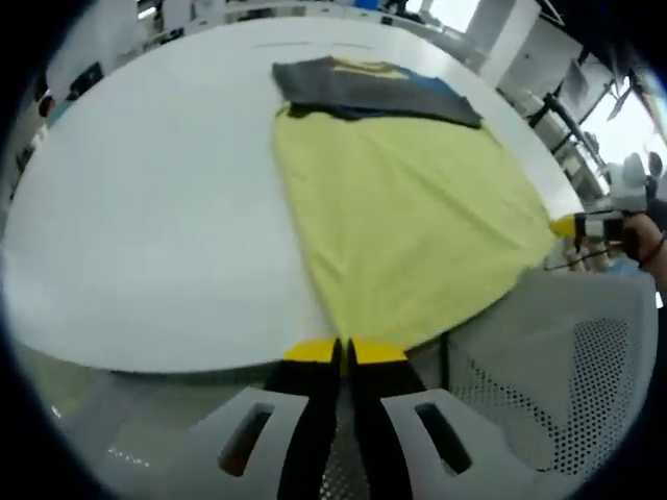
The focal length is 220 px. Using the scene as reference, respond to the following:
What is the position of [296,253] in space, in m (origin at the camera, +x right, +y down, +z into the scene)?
(-0.030, 0.005, 0.145)

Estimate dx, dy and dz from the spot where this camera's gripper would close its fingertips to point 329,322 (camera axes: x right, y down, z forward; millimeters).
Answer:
(-5, -3, 6)

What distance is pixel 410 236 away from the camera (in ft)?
0.523

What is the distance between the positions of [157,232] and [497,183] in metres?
0.360

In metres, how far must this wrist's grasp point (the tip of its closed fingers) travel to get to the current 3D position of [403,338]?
0.042

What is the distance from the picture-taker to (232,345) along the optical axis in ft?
0.376

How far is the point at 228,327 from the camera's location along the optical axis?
118mm

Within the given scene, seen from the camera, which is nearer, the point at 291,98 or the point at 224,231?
the point at 224,231

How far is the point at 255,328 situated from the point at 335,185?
0.393ft

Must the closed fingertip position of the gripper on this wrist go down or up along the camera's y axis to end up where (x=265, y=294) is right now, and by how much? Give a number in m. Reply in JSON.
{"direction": "up", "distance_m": 0.020}

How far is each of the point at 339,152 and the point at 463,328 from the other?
0.183 meters

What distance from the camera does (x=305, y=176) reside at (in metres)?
0.173

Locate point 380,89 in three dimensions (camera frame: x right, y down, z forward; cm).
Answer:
(5.5, -22.4, 25.6)

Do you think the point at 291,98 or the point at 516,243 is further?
the point at 291,98

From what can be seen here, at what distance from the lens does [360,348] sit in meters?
0.100

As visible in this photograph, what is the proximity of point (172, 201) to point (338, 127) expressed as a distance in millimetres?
172

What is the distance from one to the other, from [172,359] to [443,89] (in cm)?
52.6

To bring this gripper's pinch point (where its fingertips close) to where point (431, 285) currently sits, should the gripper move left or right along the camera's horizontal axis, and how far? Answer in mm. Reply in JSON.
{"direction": "right", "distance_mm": 66}

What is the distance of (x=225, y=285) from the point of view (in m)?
0.128

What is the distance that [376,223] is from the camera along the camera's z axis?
0.162 m

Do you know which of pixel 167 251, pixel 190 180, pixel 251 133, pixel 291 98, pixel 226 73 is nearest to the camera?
pixel 167 251

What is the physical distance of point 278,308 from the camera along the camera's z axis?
129mm

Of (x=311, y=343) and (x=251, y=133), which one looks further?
(x=251, y=133)

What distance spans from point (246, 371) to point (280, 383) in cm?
6.1

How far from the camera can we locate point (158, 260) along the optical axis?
124mm

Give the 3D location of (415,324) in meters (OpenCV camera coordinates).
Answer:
(0.048, 0.052, 0.134)

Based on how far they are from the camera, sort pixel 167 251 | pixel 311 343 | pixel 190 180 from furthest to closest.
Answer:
pixel 190 180, pixel 167 251, pixel 311 343
